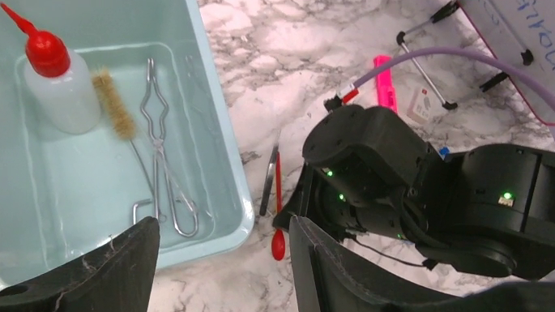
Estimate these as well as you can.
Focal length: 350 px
the white squeeze bottle at x=57, y=70 side-to-side offset (centimetres; count left as positive)	16.2
fingertips → the teal tub at x=59, y=183 (centimetres)	33.3
